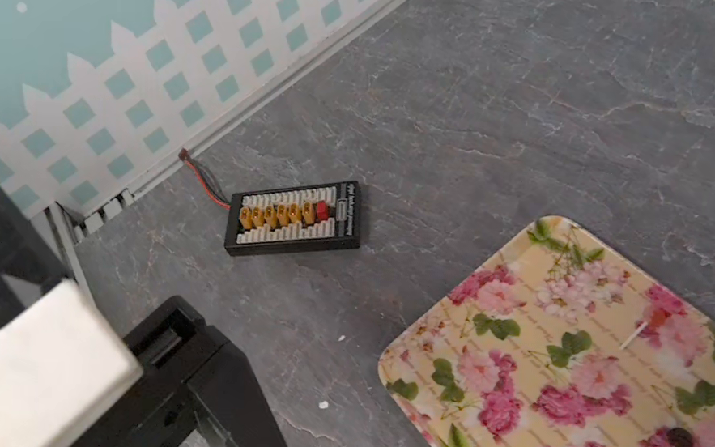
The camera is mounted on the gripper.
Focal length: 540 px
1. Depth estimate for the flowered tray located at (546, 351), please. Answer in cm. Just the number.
47.1
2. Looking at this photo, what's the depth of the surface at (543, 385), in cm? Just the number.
45.8
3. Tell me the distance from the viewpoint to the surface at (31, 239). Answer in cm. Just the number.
9.2
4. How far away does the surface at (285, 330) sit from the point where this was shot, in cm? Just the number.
52.1
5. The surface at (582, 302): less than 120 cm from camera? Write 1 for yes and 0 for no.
1
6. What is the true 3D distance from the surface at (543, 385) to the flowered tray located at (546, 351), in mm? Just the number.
26
